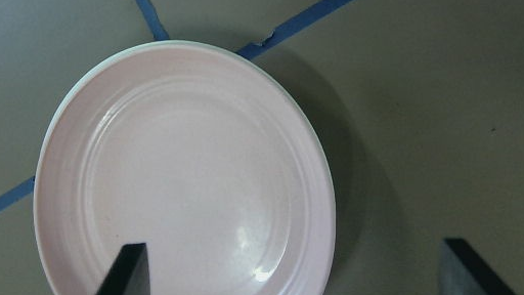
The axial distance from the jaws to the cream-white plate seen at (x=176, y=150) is 15.3 cm.
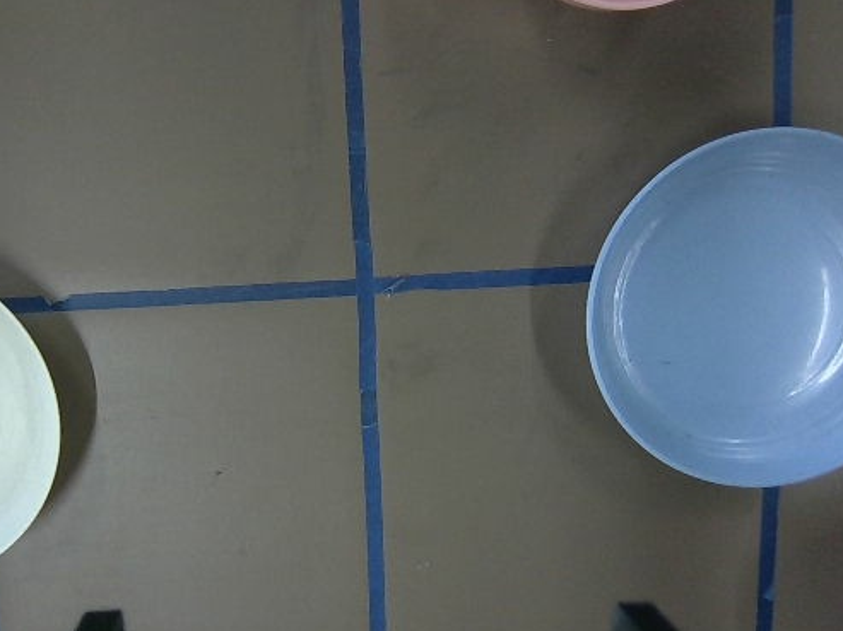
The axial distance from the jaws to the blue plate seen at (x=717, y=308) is 30.6 cm.
